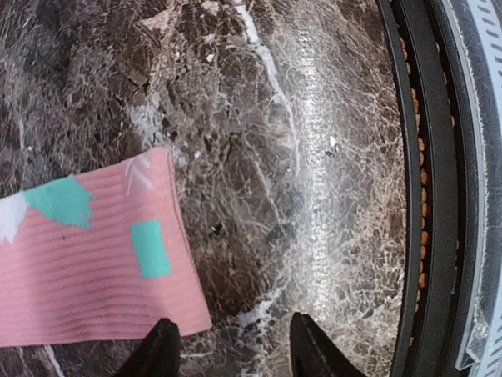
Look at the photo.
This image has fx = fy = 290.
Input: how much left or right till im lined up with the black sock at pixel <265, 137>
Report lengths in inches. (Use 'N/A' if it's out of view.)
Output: N/A
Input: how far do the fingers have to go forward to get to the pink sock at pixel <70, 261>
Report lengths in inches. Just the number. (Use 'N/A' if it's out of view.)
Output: 1.3
